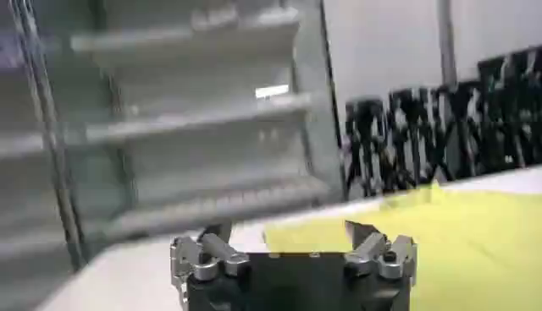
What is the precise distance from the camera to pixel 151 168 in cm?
138.9

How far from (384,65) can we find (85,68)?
1626 millimetres

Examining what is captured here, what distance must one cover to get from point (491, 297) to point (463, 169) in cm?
133.6

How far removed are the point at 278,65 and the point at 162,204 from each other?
35.28 inches

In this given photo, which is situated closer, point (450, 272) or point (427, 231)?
point (450, 272)

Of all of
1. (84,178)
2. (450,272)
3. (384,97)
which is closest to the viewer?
(450,272)

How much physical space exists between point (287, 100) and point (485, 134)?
3.290 ft

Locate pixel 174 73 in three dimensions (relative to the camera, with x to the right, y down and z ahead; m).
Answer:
(-0.489, -0.426, 1.394)

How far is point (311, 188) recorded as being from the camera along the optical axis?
3.664 feet

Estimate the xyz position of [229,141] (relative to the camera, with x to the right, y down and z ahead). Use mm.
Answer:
(-214, -89, 1427)

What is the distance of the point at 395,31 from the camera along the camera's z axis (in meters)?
1.747

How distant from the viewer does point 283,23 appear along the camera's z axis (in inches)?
44.16

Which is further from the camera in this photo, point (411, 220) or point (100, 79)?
point (100, 79)

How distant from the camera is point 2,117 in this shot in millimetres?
1251

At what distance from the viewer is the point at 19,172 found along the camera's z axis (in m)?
1.308

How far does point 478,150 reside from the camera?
1.377m

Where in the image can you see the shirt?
(474, 237)

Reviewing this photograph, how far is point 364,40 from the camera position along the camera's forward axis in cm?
172.3
